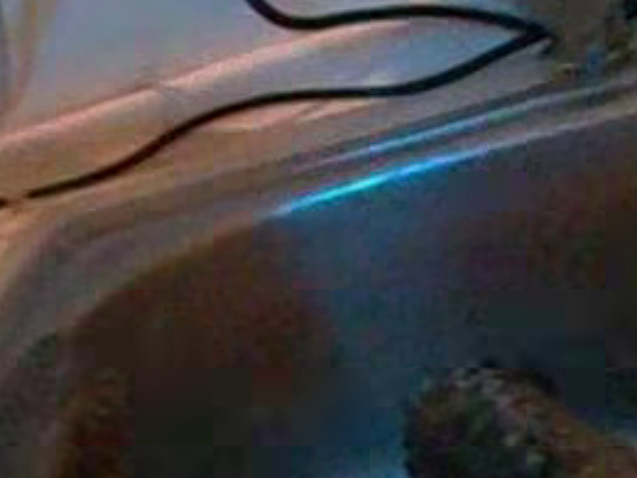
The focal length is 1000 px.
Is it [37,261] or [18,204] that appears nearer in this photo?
[37,261]

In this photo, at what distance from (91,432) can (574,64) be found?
37.9 centimetres

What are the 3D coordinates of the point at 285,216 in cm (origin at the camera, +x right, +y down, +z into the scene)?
(-1.5, -0.9, 42.3)

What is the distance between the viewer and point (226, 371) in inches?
16.88

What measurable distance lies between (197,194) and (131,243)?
1.57 inches

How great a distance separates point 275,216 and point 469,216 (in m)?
0.081

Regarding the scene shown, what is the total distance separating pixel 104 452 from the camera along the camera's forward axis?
82 millimetres

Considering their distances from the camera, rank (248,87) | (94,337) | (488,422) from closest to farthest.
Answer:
1. (488,422)
2. (94,337)
3. (248,87)

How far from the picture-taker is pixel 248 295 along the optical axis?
42.7cm

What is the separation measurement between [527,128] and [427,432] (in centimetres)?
32.4

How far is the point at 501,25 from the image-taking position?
18.20 inches

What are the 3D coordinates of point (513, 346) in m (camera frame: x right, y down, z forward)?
(0.084, 0.048, 0.435)

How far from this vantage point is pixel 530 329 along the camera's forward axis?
0.432 metres

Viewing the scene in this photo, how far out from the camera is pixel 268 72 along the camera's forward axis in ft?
1.620

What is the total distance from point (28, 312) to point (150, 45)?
0.166 metres

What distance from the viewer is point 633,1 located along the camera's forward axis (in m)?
0.457

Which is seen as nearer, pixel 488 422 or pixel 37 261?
pixel 488 422

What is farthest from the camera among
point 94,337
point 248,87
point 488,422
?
point 248,87

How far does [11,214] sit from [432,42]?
0.234 meters

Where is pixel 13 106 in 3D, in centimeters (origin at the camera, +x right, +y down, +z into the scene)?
(-16.5, -7.1, 52.0)

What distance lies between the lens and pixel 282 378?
438mm

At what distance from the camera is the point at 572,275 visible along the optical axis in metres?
0.421
